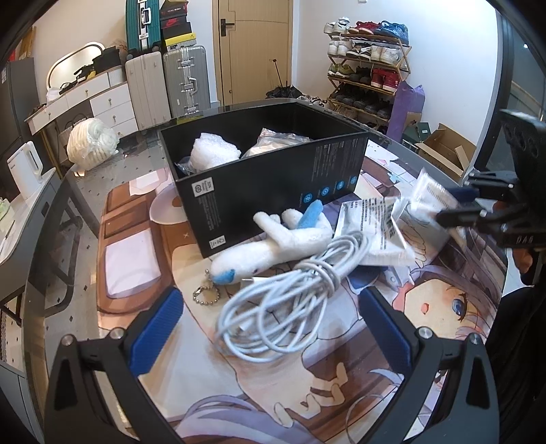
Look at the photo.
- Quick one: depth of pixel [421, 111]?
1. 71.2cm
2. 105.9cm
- 2. 105.9cm
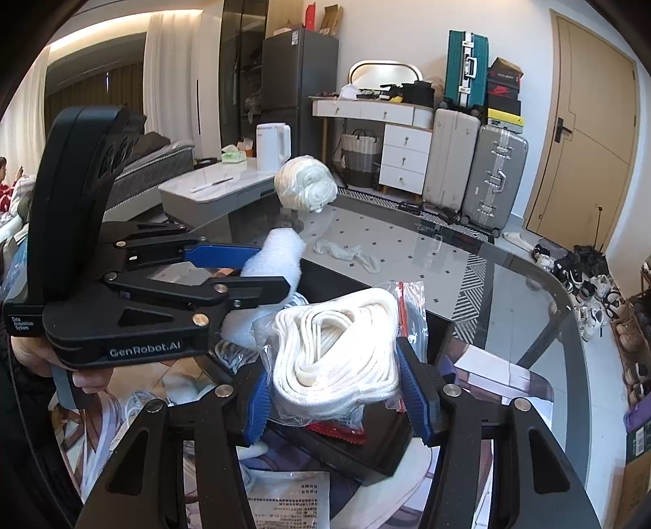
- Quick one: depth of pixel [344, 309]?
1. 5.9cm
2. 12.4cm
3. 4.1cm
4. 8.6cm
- 2. 12.4cm
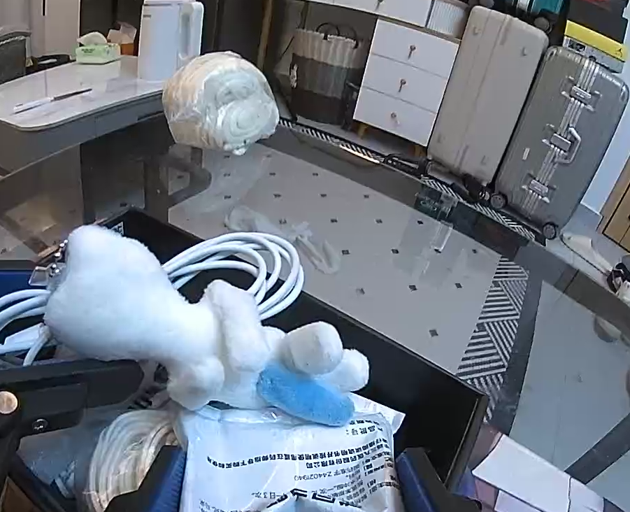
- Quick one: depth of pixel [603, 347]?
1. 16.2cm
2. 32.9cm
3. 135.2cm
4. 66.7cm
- 2. 32.9cm
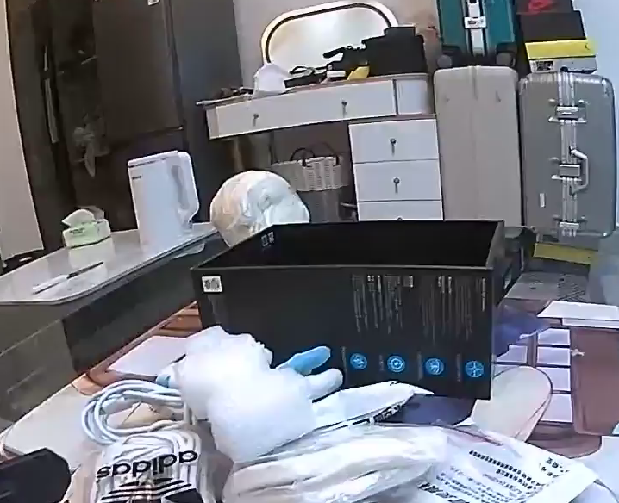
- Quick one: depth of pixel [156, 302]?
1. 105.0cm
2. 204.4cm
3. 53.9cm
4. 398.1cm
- 3. 53.9cm
